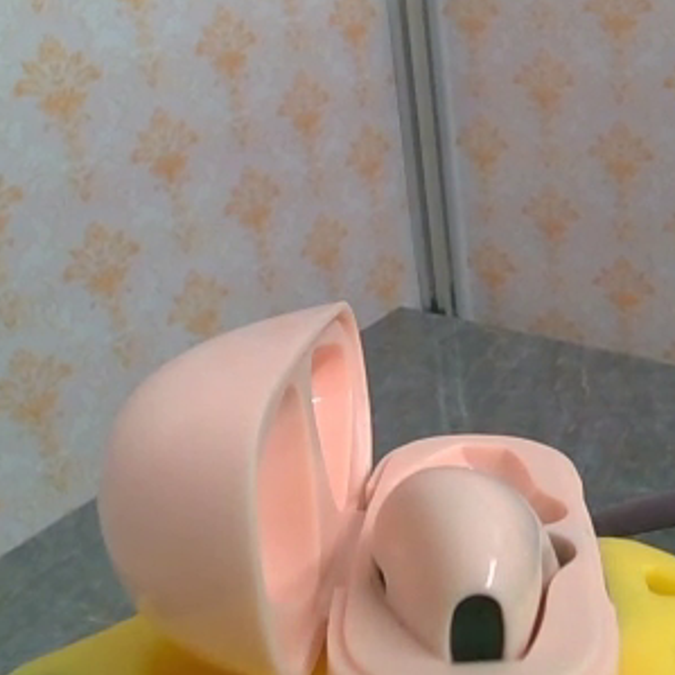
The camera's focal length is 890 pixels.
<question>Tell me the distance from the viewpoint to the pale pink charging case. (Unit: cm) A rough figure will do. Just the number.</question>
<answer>5</answer>
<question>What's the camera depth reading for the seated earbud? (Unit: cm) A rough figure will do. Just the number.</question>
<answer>6</answer>
